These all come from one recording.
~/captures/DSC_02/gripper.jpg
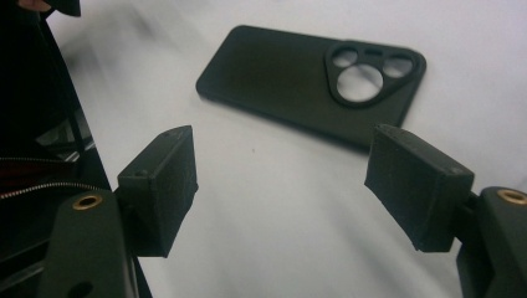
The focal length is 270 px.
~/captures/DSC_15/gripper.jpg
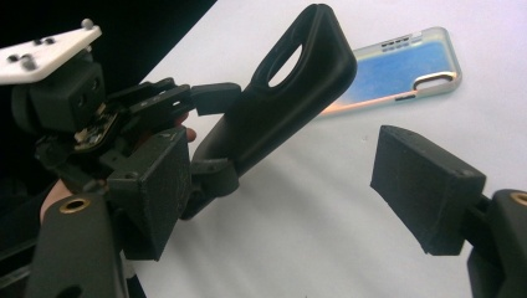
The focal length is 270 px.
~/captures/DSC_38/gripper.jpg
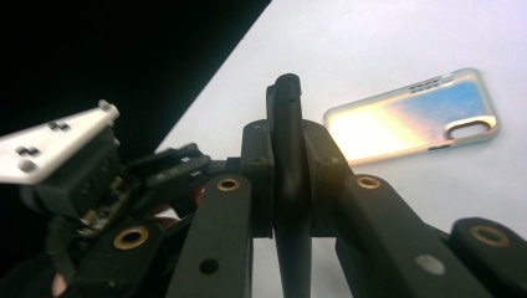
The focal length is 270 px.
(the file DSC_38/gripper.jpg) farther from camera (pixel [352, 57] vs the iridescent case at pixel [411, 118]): pixel [352, 57]
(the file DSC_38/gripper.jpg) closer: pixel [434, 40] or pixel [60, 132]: pixel [60, 132]
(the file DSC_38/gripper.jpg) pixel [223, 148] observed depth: 409 mm
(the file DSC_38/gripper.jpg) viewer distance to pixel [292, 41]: 432 mm
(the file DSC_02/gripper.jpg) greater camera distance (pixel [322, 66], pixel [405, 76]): pixel [322, 66]
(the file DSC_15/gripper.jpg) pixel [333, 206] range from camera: 222 mm
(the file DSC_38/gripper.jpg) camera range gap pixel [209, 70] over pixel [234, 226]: 600 mm
